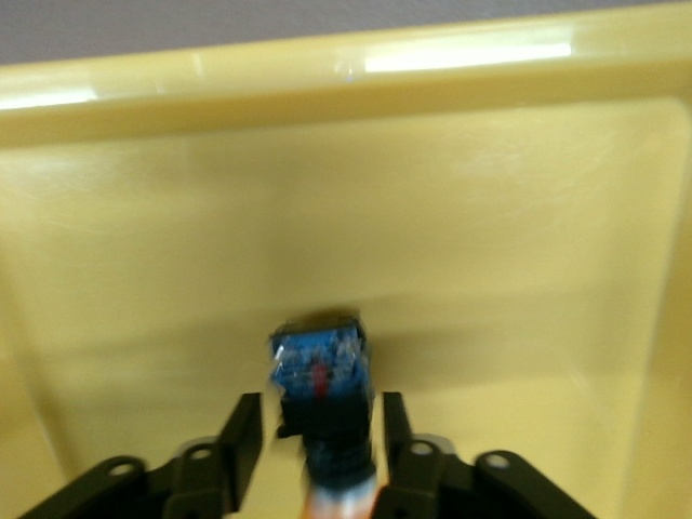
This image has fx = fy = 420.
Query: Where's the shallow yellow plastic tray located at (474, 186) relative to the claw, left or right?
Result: right
